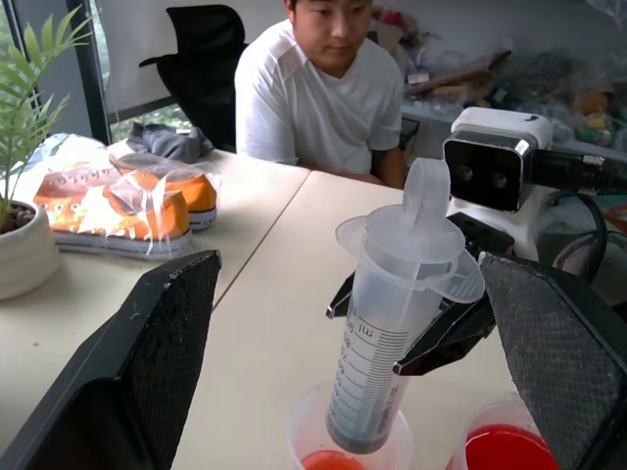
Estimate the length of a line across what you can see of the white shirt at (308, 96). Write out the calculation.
Actual size: about 39.5 cm
Opposite edges: (235, 83), (399, 112)
Size in pixels = sqrt((399 - 235)^2 + (112 - 83)^2) = 167 px
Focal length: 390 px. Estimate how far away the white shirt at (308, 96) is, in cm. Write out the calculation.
Depth = focal length * actual size / size in pixels = 390 * 39.5 / 167 = 92.2 cm
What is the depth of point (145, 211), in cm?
46.4
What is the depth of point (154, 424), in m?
0.064
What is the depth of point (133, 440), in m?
0.060
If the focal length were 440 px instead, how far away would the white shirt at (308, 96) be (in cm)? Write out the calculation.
Depth = focal length * actual size / size in pixels = 440 * 39.5 / 167 = 104.1 cm
